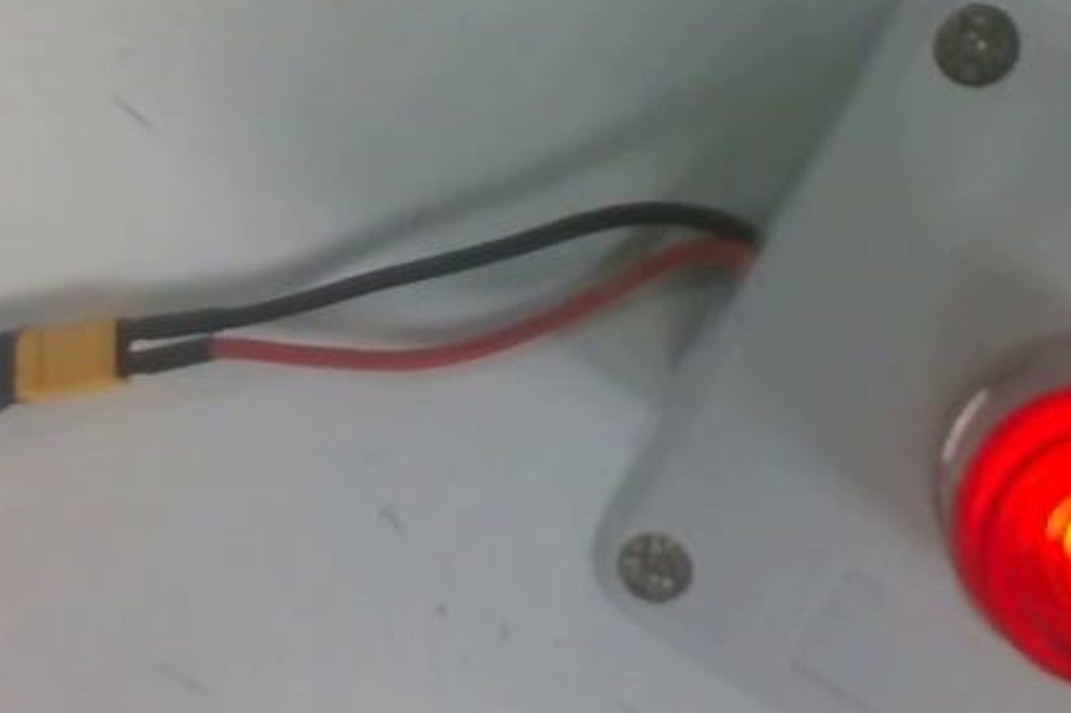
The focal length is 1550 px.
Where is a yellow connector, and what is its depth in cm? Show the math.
Pixel: (65, 359)
Edges: (16, 364), (116, 356)
Size in pixels = sqrt((116 - 16)^2 + (364 - 356)^2) = 100 px
Real size ≈ 1.5 cm
Distance from the camera = focal length * real size / size in pixels = 1550 * 1.5 / 100 = 23.2 cm
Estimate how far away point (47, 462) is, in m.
0.238
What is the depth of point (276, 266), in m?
0.227
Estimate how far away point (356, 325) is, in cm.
22.6
